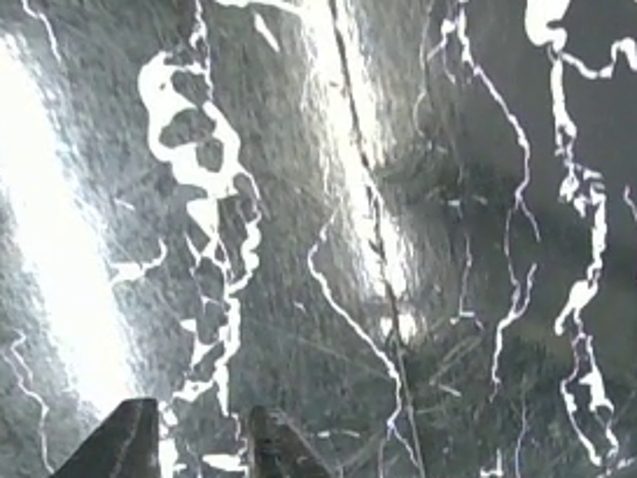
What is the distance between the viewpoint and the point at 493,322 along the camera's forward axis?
1.061 ft

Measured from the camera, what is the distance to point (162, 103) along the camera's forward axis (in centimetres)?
25.3

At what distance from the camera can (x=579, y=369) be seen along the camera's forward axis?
0.35 metres

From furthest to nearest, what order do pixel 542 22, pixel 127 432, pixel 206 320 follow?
pixel 542 22 > pixel 206 320 > pixel 127 432

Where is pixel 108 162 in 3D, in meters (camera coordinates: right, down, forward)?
(-0.058, -0.021, 0.248)

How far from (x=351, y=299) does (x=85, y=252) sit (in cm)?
8.9

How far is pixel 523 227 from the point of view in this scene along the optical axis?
321 millimetres

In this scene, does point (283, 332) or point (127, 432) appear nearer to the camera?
point (127, 432)

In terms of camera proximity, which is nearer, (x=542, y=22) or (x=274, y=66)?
(x=274, y=66)

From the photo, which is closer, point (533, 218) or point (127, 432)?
point (127, 432)

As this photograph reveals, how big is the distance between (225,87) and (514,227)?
0.383 feet

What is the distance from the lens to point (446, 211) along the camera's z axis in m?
0.30

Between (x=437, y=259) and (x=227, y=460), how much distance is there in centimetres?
9.5

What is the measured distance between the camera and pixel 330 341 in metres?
0.29

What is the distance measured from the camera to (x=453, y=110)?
29.9cm

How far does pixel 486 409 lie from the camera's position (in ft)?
1.08

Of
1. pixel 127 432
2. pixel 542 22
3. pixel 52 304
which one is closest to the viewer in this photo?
pixel 127 432

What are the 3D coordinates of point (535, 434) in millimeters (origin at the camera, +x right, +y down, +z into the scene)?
(80, 73, 344)

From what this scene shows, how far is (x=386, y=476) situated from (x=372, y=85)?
0.435 feet

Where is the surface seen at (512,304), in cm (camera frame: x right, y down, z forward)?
(6.7, 2.3, 32.6)

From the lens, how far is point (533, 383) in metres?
0.34

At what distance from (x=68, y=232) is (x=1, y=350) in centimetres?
3.8

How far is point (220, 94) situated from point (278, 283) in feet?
0.20
